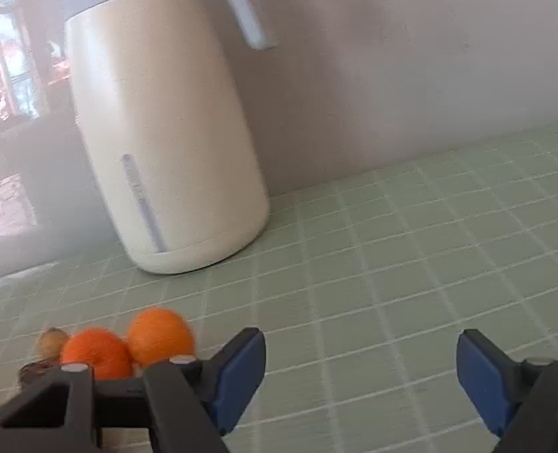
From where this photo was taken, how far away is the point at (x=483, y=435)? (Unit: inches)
The range from the camera to the point at (x=483, y=435) is 6.8 in.
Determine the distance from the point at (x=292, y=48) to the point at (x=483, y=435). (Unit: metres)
The estimated distance from the point at (x=483, y=435) to the point at (x=292, y=48) is 0.362 m.
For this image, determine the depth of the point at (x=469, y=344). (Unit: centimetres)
The estimated depth of the point at (x=469, y=344) from the camera is 11.0 cm.
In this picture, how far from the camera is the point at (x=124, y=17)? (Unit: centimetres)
The point at (x=124, y=17) sits 31.0 cm from the camera.
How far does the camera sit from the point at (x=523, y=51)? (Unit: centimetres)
Relative to the camera, the point at (x=523, y=51) sits at a depth of 42.4 cm.
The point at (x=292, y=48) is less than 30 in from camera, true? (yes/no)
Yes.
